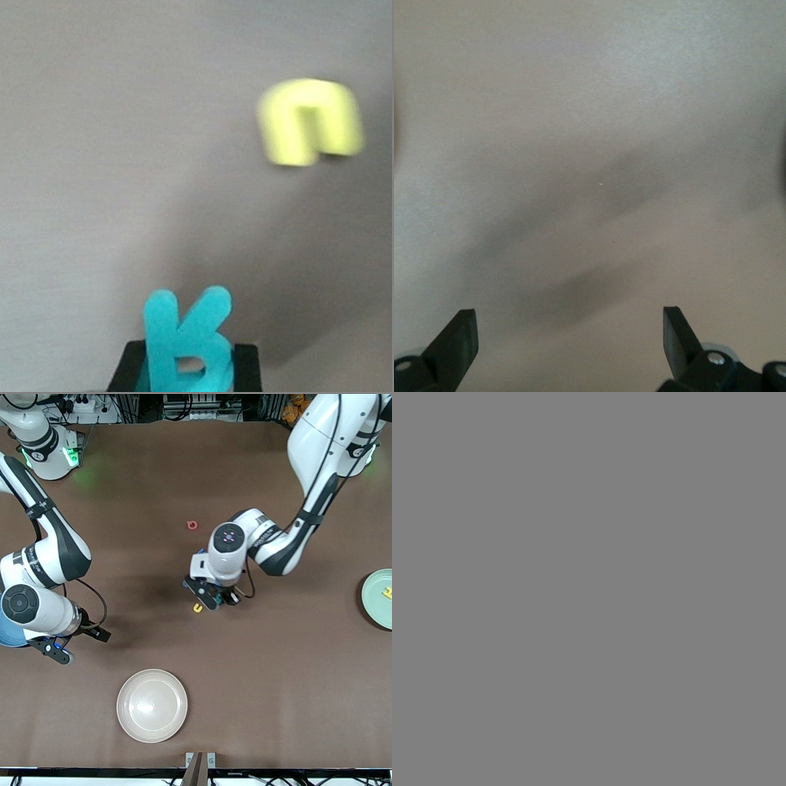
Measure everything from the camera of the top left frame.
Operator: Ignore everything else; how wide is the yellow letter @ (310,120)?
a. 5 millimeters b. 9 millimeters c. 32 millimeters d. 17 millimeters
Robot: c
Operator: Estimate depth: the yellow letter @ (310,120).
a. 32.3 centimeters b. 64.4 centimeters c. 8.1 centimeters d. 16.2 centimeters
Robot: d
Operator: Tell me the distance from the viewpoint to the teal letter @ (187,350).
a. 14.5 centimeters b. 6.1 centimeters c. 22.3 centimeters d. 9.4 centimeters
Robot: a
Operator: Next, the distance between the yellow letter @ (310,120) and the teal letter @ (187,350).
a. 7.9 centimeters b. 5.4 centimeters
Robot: a
